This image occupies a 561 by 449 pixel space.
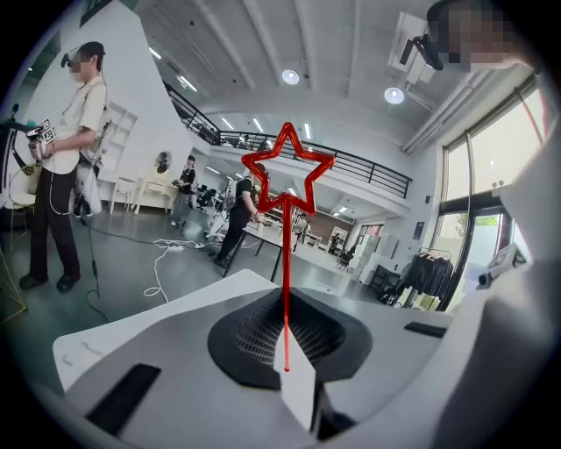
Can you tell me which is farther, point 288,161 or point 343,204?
point 343,204

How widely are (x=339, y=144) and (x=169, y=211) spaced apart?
5887mm

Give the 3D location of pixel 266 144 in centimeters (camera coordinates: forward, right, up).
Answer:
(503.8, -67.1, 331.0)

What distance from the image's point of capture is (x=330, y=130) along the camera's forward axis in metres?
4.239

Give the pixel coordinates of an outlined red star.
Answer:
(287, 180)

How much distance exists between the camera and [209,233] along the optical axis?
8.705 feet

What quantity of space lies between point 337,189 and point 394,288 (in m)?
2.994

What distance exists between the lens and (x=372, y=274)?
332.9 centimetres

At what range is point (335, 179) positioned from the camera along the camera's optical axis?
356.7 centimetres

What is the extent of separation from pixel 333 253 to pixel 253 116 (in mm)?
7649

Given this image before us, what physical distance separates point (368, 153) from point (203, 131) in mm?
6523

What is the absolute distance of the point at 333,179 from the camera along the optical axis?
357.9 centimetres

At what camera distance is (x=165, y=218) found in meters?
2.528

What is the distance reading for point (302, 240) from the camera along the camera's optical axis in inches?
209.69

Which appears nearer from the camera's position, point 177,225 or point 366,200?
point 177,225

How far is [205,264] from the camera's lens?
171.7 centimetres

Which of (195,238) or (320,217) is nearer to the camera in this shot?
(195,238)

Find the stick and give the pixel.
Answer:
(284, 289)

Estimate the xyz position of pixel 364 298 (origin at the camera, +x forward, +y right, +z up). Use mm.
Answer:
(2460, 1836, -1687)
